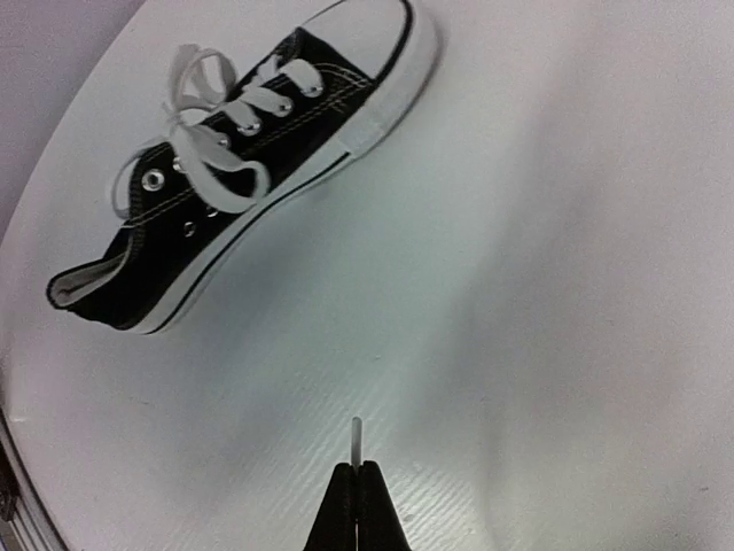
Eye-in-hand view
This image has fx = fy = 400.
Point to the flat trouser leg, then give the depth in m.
The camera can't see the flat trouser leg from here.
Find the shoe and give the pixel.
(231, 172)
